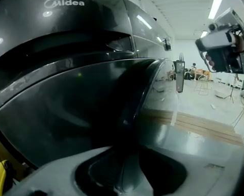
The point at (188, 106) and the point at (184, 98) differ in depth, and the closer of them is the point at (188, 106).
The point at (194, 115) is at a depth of 1.00 m.
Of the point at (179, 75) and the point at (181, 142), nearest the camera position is the point at (181, 142).
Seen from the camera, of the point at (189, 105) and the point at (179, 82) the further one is the point at (179, 82).
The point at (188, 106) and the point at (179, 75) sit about 1.16 m from each other.
